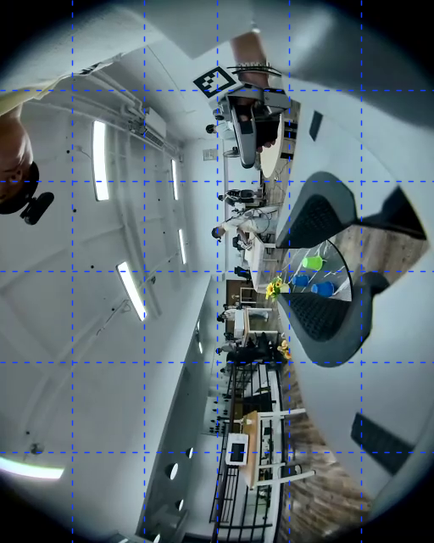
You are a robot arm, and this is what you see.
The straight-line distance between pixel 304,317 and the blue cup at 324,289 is 0.60m.
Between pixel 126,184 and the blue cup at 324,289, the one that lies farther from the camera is pixel 126,184.
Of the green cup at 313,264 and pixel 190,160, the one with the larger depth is pixel 190,160.
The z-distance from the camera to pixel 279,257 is 3.14m.
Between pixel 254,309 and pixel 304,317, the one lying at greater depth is pixel 254,309.
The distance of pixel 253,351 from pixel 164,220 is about 4.78m.
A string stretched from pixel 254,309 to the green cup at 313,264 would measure 3.20m.
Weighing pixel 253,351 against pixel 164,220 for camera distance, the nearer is pixel 253,351.
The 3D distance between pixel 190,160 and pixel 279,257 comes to 5.09m.
